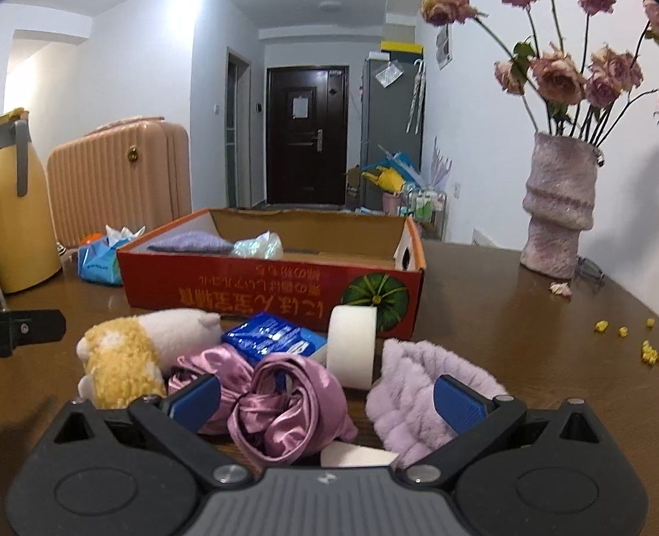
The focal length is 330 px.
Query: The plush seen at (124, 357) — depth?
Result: 176 millimeters or so.
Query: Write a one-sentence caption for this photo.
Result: A gripper reaches toward soft accessories and a plush toy on a brown table, with an open red box behind them.
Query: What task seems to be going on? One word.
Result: Tidying
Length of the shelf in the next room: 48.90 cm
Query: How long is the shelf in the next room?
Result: The shelf in the next room is 48.90 cm long.
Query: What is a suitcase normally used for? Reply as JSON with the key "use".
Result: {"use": "carrying clothes and belongings when travelling"}
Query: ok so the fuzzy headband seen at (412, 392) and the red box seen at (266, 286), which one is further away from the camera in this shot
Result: That would be the red box.
